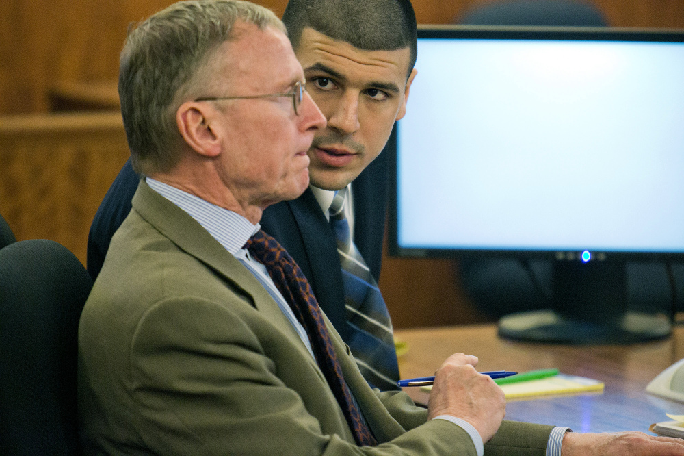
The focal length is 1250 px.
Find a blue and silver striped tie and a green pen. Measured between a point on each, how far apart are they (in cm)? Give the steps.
Blue and silver striped tie: pixel (364, 307), depth ≈ 166.9 cm
Green pen: pixel (527, 376), depth ≈ 166.5 cm
Difference across the image ≈ 23.5 cm
Depth difference = 166.9 − 166.5 = 0.4 cm
Total distance = √(difference across the image² + depth difference²) = √(23.5² + 0.4²) = 23.5 cm
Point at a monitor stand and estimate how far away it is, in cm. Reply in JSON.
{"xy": [586, 310], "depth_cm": 192.9}
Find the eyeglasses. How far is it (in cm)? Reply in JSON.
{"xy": [293, 94], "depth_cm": 132.9}
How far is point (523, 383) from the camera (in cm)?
165.6
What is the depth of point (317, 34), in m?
1.60
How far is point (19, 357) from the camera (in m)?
1.19
